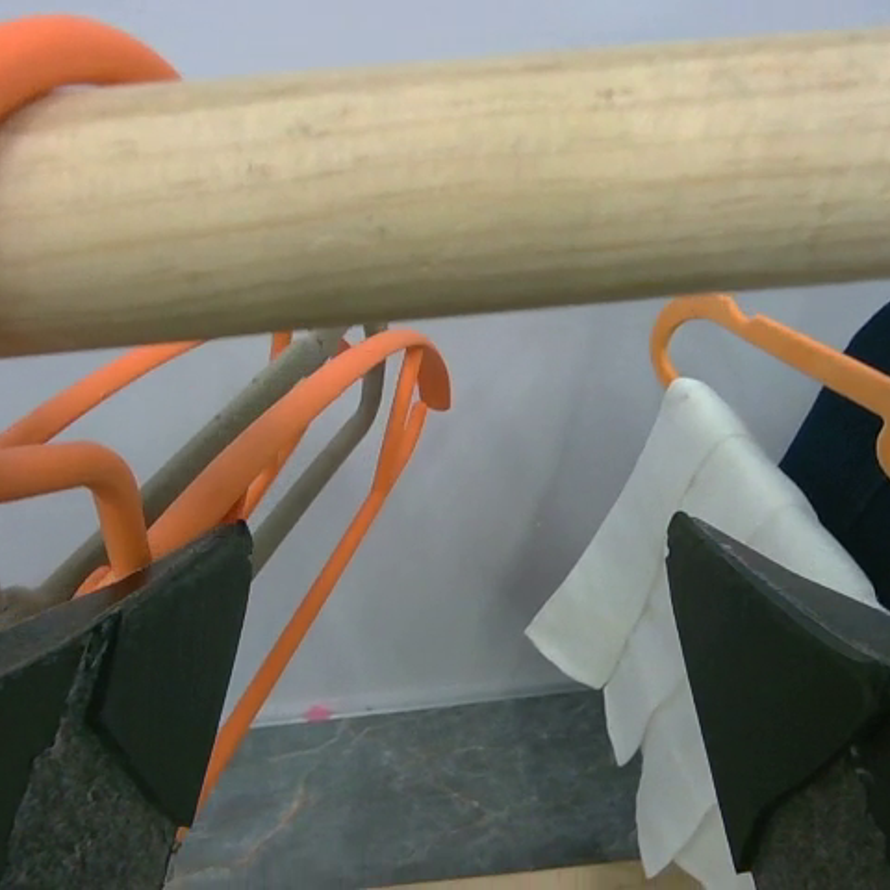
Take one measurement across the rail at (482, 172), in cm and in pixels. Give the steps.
Real span ≈ 2.4 cm
Edge pixels: (473, 64), (494, 309)
Apparent span = √((494 − 473)² + (309 − 64)²) = 246 px
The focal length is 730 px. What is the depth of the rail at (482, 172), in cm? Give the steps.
Depth = focal length × real span / apparent span = 730 × 2.4 / 246 = 7.1 cm
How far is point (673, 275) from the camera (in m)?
0.077
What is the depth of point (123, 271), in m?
0.071
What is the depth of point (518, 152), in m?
0.070
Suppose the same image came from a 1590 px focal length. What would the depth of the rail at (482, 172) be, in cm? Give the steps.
Depth = focal length × real span / apparent span = 1590 × 2.4 / 246 = 15.5 cm
